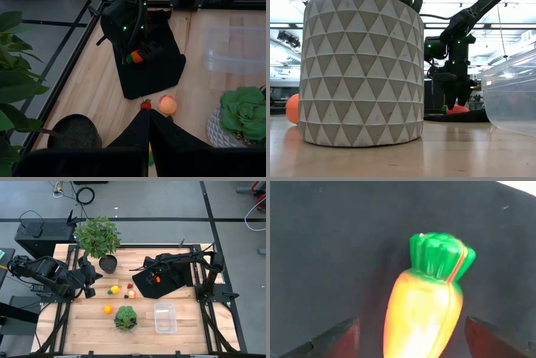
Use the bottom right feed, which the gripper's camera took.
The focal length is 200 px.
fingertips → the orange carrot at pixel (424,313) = 11 millimeters
